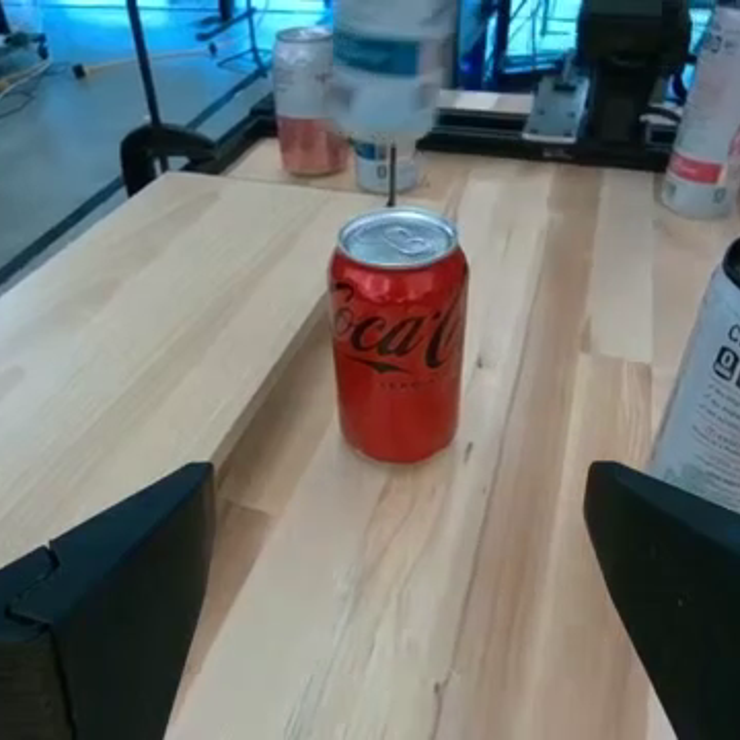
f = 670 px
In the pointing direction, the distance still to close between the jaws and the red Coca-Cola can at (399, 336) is 7.8 in.
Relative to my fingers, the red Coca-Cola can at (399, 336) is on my right.
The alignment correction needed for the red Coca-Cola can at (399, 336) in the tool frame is 0.7 in right and 1.2 in down.
